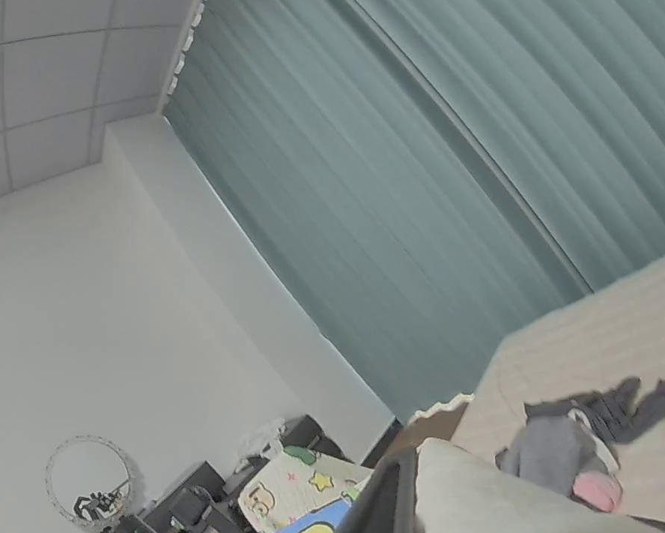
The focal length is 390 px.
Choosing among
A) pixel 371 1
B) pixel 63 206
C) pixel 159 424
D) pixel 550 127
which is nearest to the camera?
pixel 550 127

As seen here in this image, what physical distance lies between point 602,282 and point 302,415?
189.2 cm

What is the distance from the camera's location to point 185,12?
84.08 inches

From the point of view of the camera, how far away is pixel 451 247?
1.75 meters

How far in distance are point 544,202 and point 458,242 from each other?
1.465 feet

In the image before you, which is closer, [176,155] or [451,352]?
[451,352]

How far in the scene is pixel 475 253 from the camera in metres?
1.67

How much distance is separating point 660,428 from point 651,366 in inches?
7.47

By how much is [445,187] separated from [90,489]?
245.2cm

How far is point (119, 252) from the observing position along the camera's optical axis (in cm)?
258.3

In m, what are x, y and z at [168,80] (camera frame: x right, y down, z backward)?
(-1.233, -1.310, -2.596)

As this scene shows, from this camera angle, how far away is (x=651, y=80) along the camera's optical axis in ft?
3.09

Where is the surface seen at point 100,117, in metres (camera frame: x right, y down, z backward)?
(-1.644, -0.995, -2.448)

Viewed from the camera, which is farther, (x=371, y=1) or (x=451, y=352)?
(x=451, y=352)

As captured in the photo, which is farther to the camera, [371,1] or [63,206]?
[63,206]

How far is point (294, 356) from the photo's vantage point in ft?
8.21

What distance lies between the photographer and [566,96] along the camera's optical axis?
1.16 meters

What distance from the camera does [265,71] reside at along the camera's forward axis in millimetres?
2014

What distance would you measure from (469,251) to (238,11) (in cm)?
183.5

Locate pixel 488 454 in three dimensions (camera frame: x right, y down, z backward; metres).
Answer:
(0.382, 0.488, -0.880)

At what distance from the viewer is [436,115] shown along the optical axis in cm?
152.0

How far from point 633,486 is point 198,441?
2.35 metres

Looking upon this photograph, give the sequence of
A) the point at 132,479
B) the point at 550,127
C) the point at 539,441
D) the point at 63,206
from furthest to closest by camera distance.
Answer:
1. the point at 63,206
2. the point at 132,479
3. the point at 550,127
4. the point at 539,441
